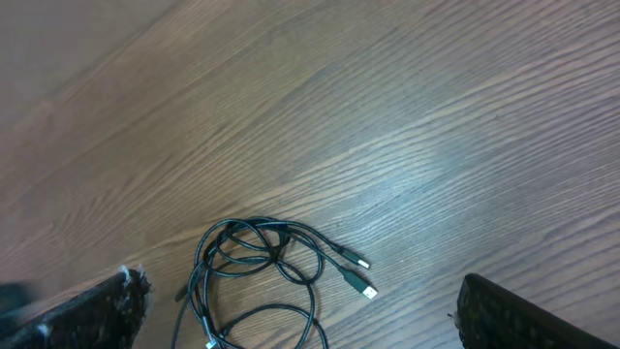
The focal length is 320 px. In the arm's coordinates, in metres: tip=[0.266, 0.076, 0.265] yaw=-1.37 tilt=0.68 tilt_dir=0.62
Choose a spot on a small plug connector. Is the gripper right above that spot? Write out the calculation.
Small plug connector: at (354, 279)
Where the gripper would land: (384, 246)
Offset right in the image: about -0.034 m
Offset up in the image: about -0.037 m
Image right, in the arm's axes = (cos(yaw), sin(yaw)) = (cos(-1.37), sin(-1.37)) = (0.199, -0.980)
Image up, in the arm's axes = (-sin(yaw), cos(yaw)) = (0.980, 0.199)
Move = offset right * image right + offset up * image up = -0.034 * (0.199, -0.980) + (-0.037) * (0.980, 0.199) = (-0.043, 0.026) m
Goal = tip + move = (0.266, 0.076) + (-0.043, 0.026) = (0.223, 0.102) m
Distance to move = sqrt((-0.043)^2 + 0.026^2) = 0.050 m
Lined up (within 0.02 m)? 0.050 >= 0.02, so no
